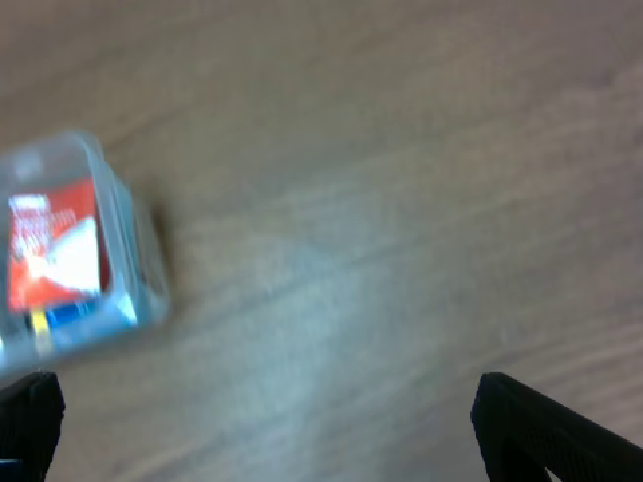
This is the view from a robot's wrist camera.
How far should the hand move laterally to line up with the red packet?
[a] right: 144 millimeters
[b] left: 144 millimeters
[b] left: 144 millimeters
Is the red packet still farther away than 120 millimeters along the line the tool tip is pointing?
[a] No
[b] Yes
[b] Yes
